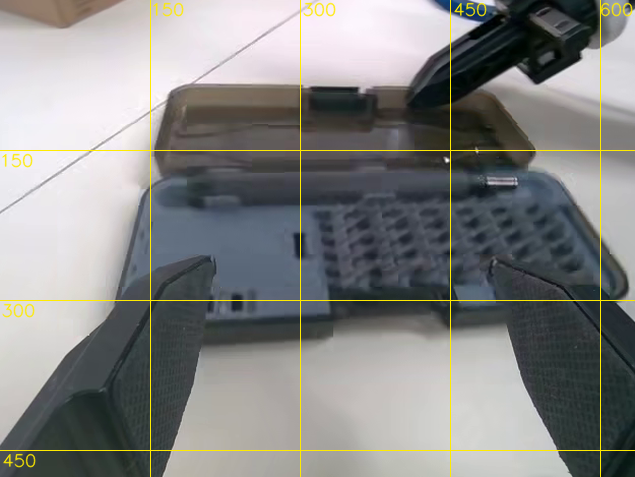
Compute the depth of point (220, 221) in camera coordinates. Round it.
18 centimeters
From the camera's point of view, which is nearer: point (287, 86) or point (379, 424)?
point (379, 424)
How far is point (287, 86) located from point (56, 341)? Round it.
19 centimeters
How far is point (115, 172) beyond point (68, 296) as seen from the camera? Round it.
5 centimeters
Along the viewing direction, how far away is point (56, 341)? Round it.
15 centimeters
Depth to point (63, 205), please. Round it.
20 centimeters
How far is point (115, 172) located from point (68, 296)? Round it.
8 centimeters
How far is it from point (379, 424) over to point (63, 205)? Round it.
18 centimeters
